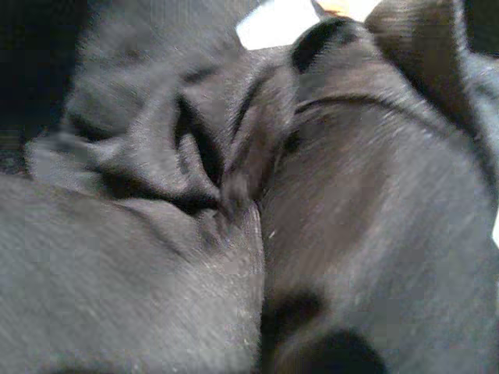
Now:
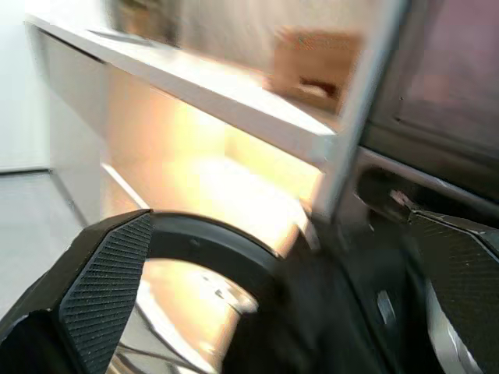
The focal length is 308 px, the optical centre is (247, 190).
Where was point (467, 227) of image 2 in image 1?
on the gripper
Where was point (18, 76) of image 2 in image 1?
out of view
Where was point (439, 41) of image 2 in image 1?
out of view
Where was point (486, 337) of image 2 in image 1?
on the gripper
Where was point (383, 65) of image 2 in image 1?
out of view
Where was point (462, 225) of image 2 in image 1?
on the gripper
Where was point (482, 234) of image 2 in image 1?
on the gripper
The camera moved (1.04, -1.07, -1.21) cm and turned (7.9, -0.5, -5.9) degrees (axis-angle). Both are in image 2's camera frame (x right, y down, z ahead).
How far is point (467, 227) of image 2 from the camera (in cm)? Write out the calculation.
Same point in image 1: it moves with the camera, so can't triangulate
Estimated depth ≈ 8.3 cm
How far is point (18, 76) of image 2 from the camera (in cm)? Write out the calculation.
Same point in image 1: out of view, so can't triangulate
Estimated depth ≈ 132.0 cm
